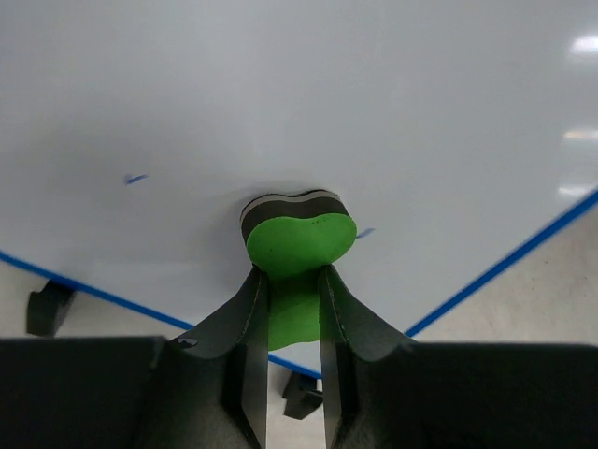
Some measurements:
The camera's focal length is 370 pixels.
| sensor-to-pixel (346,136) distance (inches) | 4.8 |
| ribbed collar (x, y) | not in the image |
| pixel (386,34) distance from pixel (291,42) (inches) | 1.1 |
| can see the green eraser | yes |
